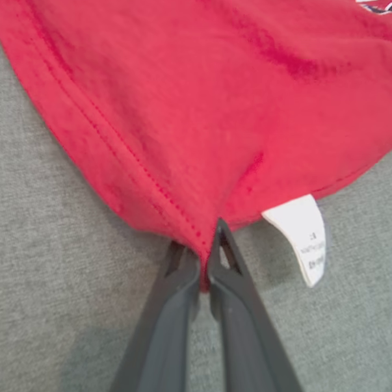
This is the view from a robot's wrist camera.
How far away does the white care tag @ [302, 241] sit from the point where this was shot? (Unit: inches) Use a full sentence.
In this image, the depth of the white care tag @ [302, 241] is roughly 4.5 inches.
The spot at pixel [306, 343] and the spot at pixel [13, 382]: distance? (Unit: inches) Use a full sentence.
The direct distance between the spot at pixel [306, 343] and the spot at pixel [13, 382] works out to 4.1 inches.
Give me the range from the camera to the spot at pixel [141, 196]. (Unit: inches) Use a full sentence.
The distance from the camera to the spot at pixel [141, 196] is 4.1 inches.
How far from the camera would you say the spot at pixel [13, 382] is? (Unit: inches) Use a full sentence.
Relative to the camera, the spot at pixel [13, 382] sits at a depth of 3.6 inches.
